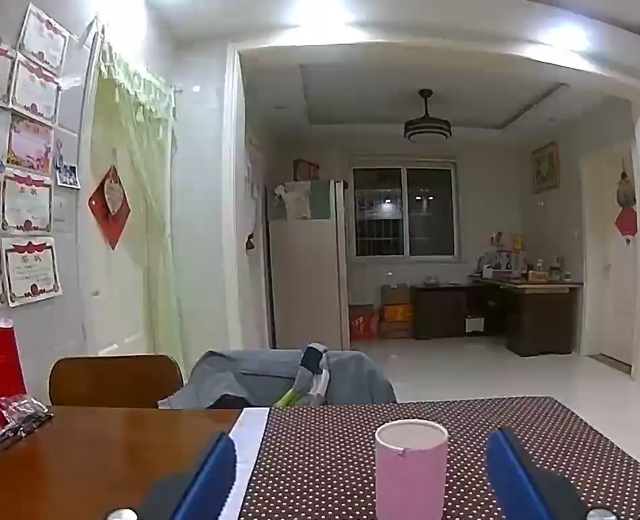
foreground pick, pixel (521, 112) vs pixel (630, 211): Pixel (630, 211).
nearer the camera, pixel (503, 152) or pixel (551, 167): Pixel (551, 167).
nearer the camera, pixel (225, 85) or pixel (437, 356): Pixel (225, 85).
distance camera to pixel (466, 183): 4.6 m.
